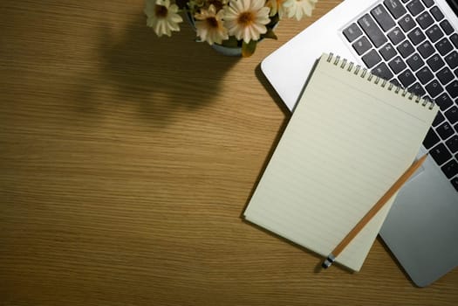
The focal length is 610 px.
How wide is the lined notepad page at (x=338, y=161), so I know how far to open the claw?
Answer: About 14.9 cm, judging by the image.
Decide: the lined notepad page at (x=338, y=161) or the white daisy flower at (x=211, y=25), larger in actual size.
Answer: The lined notepad page is larger.
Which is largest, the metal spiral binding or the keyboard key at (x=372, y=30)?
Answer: The metal spiral binding is larger.
